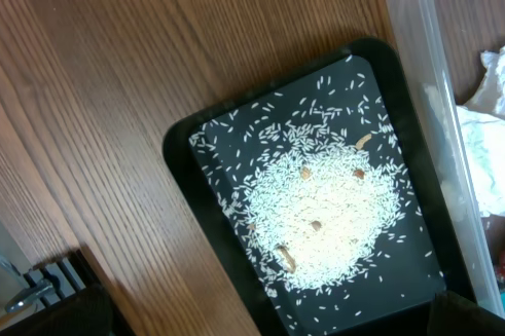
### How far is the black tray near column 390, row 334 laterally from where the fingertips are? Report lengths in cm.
Right by 11.8cm

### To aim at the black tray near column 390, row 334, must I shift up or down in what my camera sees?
Down

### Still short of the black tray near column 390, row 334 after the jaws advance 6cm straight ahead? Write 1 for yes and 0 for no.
1

